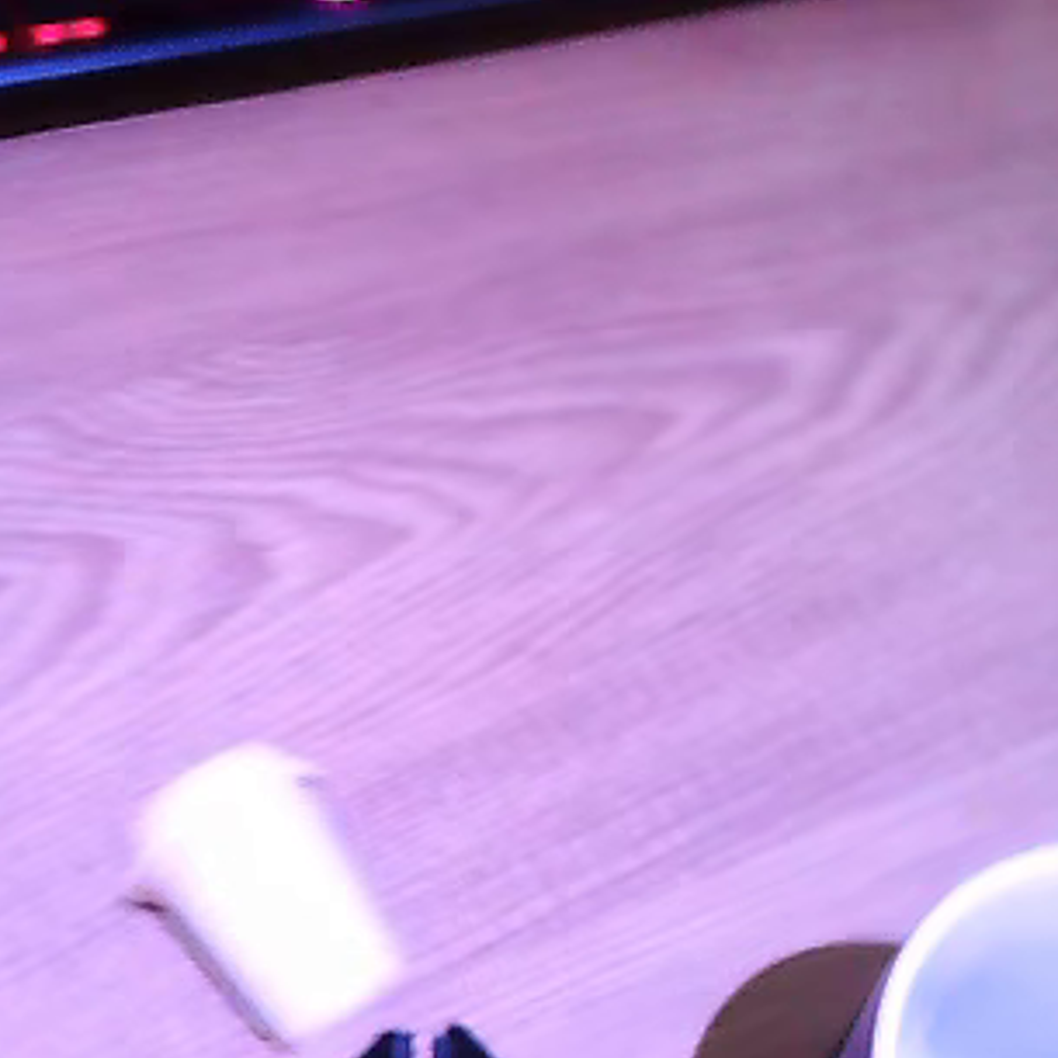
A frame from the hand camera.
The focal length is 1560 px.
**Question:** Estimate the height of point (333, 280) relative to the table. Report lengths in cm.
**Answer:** 0.0 centimetres

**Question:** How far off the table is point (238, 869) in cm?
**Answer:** 2.6 centimetres

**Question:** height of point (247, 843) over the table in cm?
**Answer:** 2.7 centimetres

